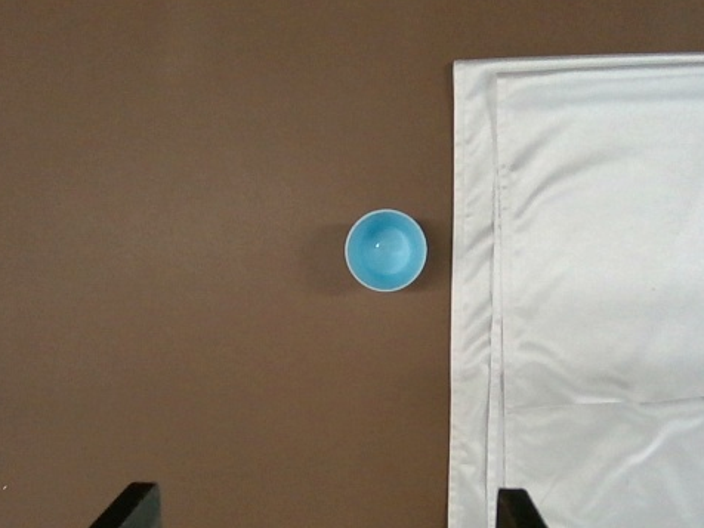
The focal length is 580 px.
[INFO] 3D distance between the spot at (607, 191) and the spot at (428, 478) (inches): 14.4
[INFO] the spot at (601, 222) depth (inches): 23.8
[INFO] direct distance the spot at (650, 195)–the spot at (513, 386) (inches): 9.8
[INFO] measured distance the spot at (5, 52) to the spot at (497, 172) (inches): 21.8
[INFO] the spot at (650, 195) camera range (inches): 23.6
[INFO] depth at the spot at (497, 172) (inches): 24.0
